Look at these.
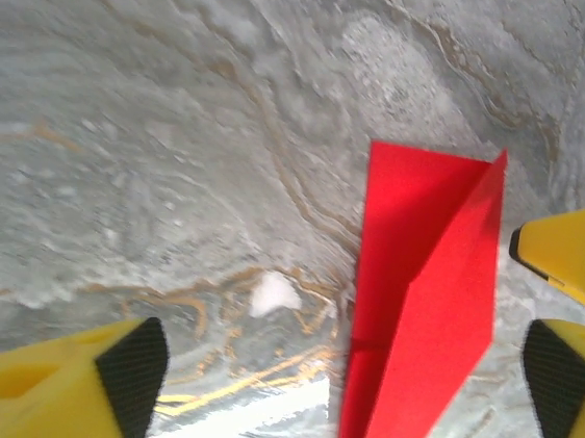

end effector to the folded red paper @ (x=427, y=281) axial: 0.075 m
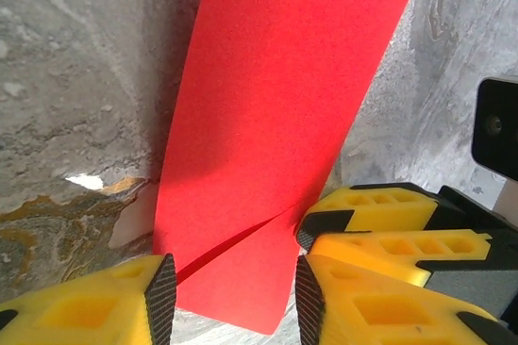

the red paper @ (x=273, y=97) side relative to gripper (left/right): right
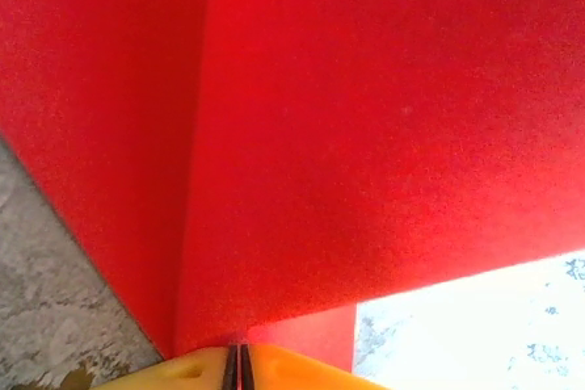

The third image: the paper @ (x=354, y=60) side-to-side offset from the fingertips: right by 0.016 m
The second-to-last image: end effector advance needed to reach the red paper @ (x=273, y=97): 0.031 m
